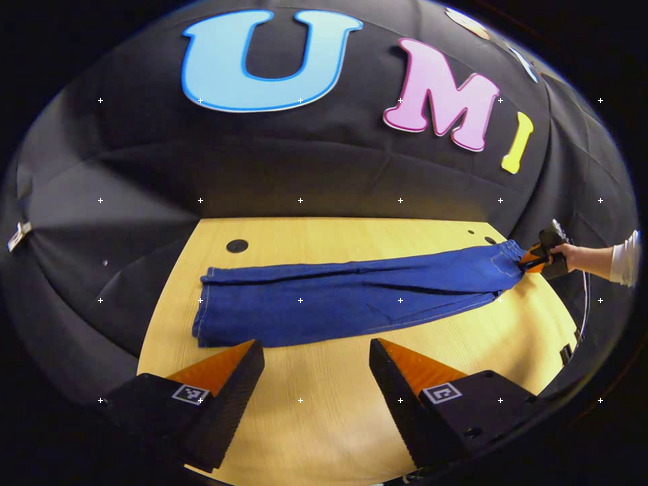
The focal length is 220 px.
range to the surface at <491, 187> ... 620 mm
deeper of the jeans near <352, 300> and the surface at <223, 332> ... the jeans near <352, 300>
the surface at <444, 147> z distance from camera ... 466 mm
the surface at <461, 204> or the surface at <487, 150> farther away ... the surface at <461, 204>
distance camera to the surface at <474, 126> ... 424 mm
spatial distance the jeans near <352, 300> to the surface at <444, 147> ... 504 mm
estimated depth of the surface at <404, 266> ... 486 mm
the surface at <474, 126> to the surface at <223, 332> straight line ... 823 mm
